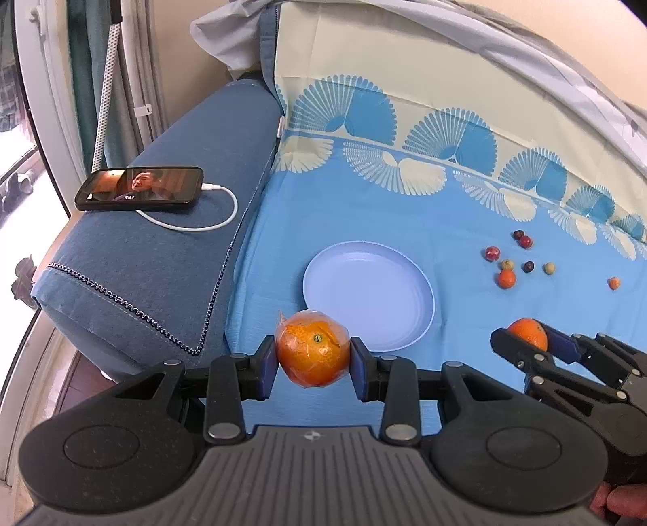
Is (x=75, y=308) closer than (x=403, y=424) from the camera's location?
No

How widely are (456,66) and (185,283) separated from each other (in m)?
0.758

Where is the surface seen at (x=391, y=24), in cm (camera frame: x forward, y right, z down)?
(51.6, 18.0, -58.0)

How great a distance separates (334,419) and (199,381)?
0.290 metres

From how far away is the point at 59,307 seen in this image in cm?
20.5

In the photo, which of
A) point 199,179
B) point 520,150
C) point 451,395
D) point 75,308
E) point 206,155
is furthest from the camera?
point 520,150

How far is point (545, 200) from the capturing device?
2.374 feet

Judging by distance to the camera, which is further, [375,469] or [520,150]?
[520,150]

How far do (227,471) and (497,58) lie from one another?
2.867 feet

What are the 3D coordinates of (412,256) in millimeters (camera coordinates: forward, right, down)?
(530, 178, -24)

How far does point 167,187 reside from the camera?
317mm

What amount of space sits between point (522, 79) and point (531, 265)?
505mm

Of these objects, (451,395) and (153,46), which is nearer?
(451,395)

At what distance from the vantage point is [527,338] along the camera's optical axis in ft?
0.556

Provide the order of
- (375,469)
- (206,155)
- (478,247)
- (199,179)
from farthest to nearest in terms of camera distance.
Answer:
(478,247), (206,155), (199,179), (375,469)

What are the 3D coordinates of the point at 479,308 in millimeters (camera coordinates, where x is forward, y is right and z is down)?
(460, 283, 67)

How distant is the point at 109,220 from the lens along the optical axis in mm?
280

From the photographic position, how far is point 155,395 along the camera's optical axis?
0.226 feet

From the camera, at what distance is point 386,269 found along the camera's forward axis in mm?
487

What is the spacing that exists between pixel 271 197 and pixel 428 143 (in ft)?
1.452

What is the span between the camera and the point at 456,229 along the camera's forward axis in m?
0.592

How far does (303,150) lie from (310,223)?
0.269 metres

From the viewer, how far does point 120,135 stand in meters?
0.693
